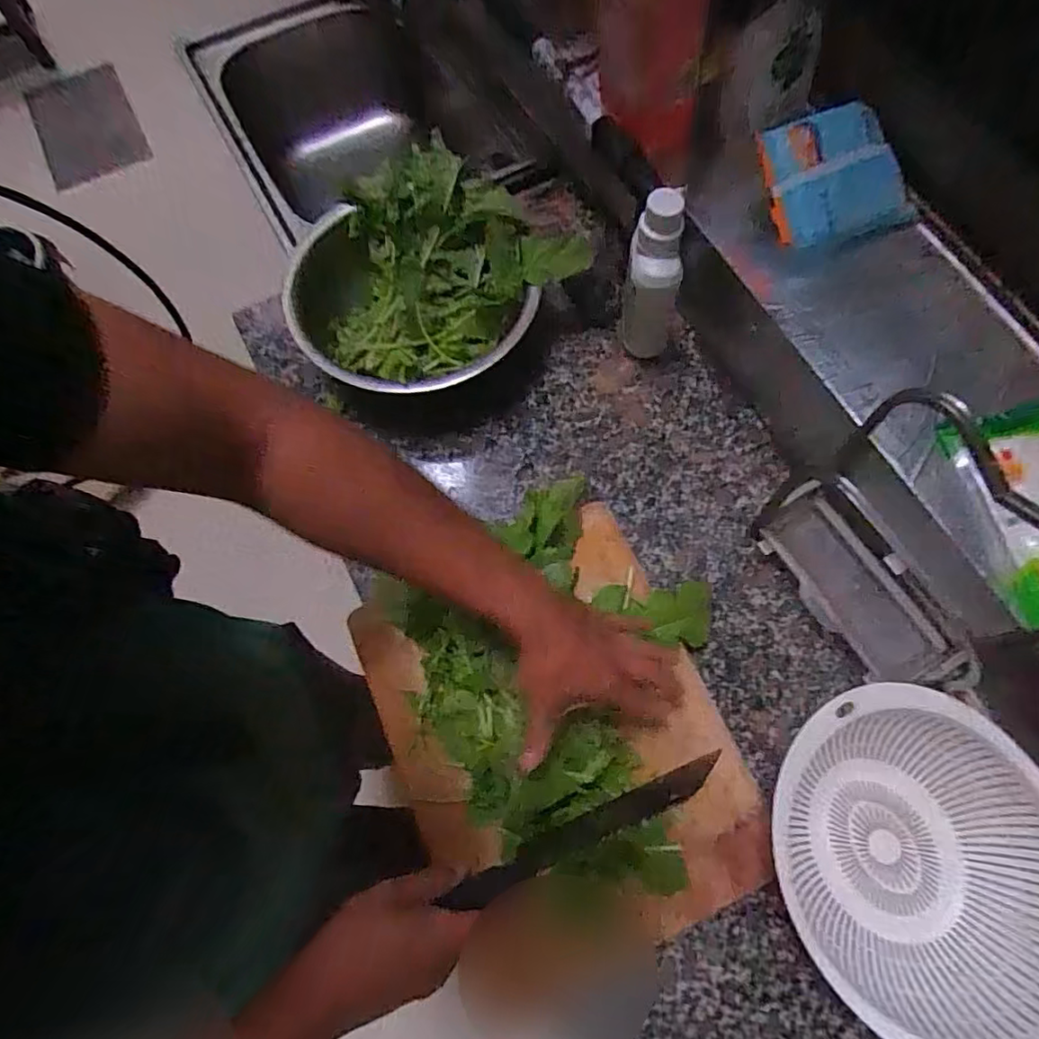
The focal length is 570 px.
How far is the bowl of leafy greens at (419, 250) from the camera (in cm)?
65.9
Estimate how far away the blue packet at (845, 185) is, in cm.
53.7
